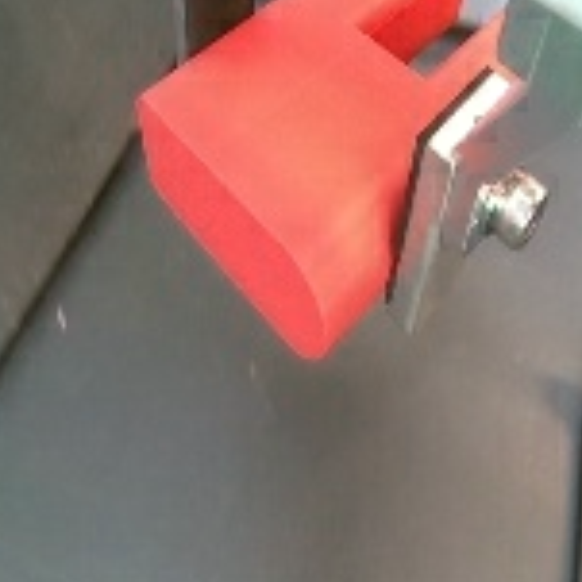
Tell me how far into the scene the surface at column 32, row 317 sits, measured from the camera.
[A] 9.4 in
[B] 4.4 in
A
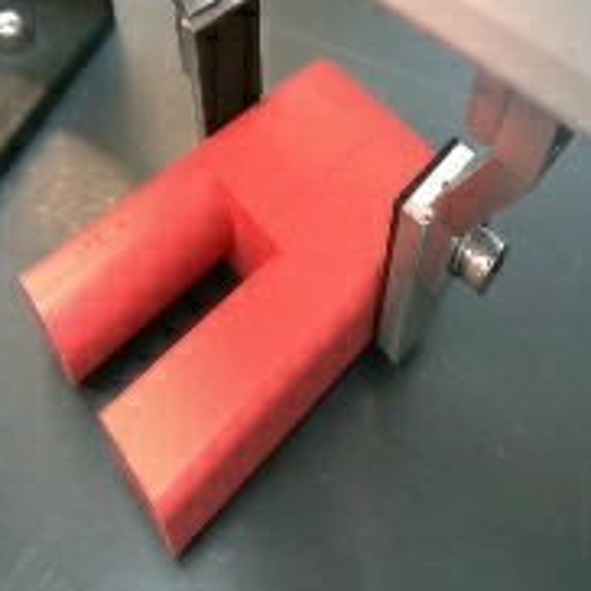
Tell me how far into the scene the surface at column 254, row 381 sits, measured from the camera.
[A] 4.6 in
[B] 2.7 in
A
